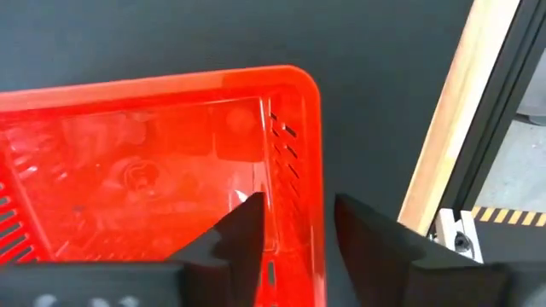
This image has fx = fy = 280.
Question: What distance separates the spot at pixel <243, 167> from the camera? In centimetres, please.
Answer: 14.5cm.

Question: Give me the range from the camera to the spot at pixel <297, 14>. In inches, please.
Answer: 5.8in.

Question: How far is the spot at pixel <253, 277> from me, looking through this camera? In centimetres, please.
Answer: 8.1cm.

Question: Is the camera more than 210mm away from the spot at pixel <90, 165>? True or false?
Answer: False.

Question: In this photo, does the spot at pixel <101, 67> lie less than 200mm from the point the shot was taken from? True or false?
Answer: True.

